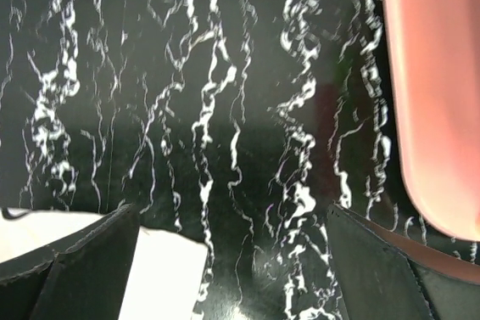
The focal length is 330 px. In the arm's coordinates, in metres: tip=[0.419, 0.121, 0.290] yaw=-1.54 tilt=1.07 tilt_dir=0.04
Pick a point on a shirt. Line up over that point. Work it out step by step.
Shirt: at (164, 302)
Spot straight below the gripper: (239, 226)
Offset right in the picture ~ -0.094 m
Offset up in the picture ~ -0.091 m
Picture right, in the arm's axes = (cos(yaw), sin(yaw)) = (cos(-1.54), sin(-1.54)) = (0.031, -1.000)
Picture up, in the arm's axes = (-sin(yaw), cos(yaw)) = (1.000, 0.031)
Move = offset right * picture right + offset up * picture up = -0.094 * (0.031, -1.000) + (-0.091) * (1.000, 0.031) = (-0.094, 0.091) m
Goal = tip + move = (0.419, 0.121) + (-0.094, 0.091) = (0.325, 0.212) m
Distance to move = sqrt((-0.094)**2 + 0.091**2) = 0.131 m
Lined up before the move (within 0.02 m)? 0.131 >= 0.02, so no
